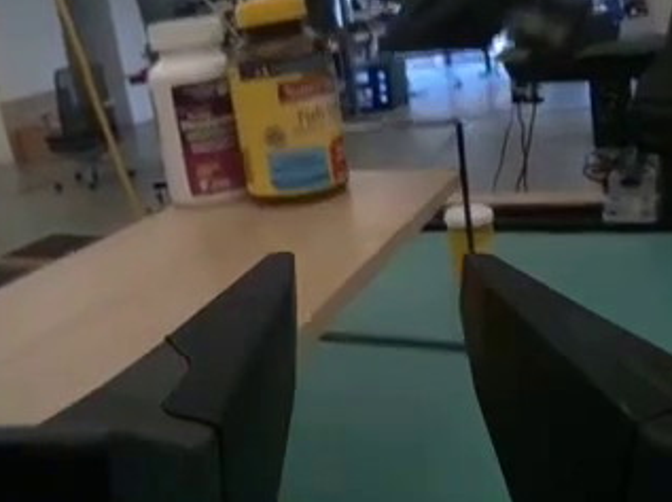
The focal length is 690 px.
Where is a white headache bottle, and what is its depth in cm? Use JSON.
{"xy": [187, 77], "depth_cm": 46.5}
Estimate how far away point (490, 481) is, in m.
0.382
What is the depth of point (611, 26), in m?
1.272
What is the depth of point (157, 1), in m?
5.047
